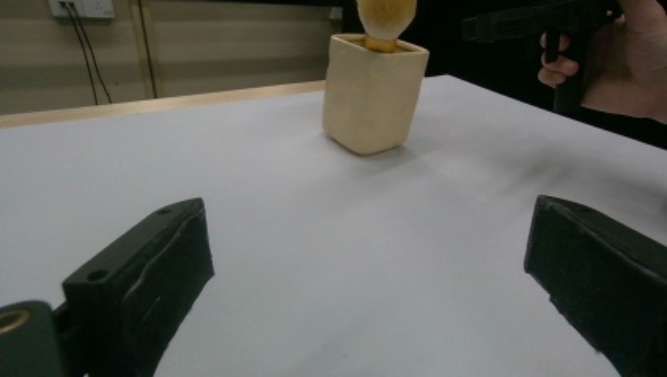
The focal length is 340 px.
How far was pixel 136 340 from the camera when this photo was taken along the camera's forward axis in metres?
0.065

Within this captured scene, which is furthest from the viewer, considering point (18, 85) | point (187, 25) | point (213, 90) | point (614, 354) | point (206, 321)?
point (213, 90)

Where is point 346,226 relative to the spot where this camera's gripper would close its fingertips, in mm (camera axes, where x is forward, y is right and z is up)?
(155, 1, -22)

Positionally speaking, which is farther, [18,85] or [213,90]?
[213,90]

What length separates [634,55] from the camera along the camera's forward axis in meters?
0.314

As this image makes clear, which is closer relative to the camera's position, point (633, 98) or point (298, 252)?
point (298, 252)

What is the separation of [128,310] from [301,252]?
0.590 feet

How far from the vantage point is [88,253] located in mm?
214

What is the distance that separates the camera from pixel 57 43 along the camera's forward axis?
1106 millimetres

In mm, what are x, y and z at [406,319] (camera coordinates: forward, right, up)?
(203, 43, -78)

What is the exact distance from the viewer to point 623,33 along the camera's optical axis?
0.320 meters

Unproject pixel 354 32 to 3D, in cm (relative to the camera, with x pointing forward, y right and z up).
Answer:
(136.9, 8.4, 63.1)

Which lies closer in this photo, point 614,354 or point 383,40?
point 614,354

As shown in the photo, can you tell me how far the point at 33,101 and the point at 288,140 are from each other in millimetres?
1243

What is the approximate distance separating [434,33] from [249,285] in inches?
43.33

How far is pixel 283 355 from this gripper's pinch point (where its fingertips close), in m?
0.106

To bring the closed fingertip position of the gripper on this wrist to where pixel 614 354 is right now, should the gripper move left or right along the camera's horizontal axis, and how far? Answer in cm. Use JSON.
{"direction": "right", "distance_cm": 4.4}

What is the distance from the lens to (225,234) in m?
0.245

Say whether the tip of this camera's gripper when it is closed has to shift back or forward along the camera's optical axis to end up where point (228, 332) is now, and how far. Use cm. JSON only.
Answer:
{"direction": "forward", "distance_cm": 6.9}

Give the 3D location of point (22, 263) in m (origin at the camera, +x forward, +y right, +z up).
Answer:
(0.204, -0.187, -0.045)

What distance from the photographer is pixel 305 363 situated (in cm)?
17.4

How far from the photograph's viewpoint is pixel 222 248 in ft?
0.763

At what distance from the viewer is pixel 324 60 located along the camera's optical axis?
1902 mm

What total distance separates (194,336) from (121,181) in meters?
0.168

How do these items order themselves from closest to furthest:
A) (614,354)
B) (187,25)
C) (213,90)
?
(614,354)
(187,25)
(213,90)

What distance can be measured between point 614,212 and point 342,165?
0.900ft

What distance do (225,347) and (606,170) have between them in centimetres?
47.1
